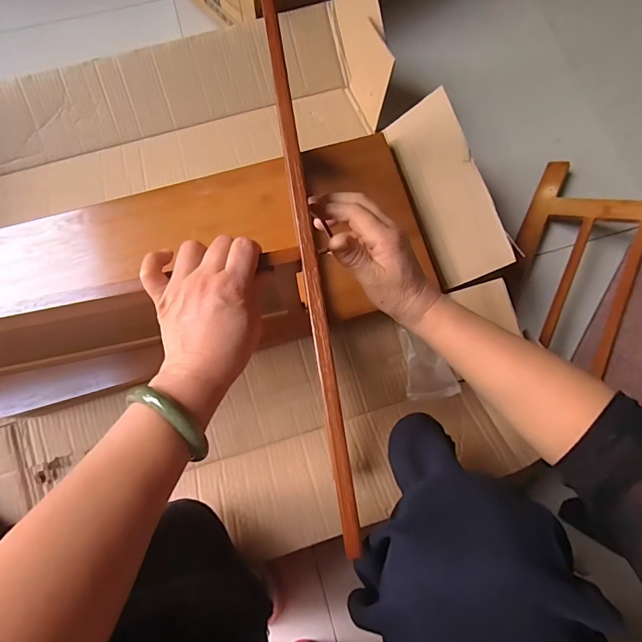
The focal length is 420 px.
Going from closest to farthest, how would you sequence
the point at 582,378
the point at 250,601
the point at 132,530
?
the point at 132,530, the point at 582,378, the point at 250,601

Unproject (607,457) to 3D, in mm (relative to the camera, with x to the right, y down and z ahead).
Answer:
(209, 99, 320)

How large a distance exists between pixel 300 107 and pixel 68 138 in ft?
1.401

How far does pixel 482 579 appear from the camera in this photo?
0.237m

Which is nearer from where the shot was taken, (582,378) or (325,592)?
(582,378)

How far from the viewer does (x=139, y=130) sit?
749mm

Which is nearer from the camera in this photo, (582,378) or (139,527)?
(139,527)

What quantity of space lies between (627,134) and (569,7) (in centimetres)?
49.6

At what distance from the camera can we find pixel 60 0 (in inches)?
38.81

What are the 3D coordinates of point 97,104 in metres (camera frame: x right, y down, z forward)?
(-0.402, -0.390, 0.731)

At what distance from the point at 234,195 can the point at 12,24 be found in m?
0.903

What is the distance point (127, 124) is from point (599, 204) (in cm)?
86.1

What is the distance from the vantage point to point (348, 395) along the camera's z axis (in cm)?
66.2

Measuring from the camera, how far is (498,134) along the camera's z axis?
3.079ft

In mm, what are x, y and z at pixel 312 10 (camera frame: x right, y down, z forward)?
(-17, -564, 743)

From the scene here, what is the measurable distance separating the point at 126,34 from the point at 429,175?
956 millimetres

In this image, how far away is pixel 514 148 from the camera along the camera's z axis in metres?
0.926

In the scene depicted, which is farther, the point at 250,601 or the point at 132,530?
the point at 250,601

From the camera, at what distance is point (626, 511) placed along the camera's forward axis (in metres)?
0.305

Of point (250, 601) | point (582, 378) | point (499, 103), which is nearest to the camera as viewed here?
point (582, 378)

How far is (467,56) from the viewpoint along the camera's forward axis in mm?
949

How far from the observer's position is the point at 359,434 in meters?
0.644

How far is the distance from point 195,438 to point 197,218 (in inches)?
17.49
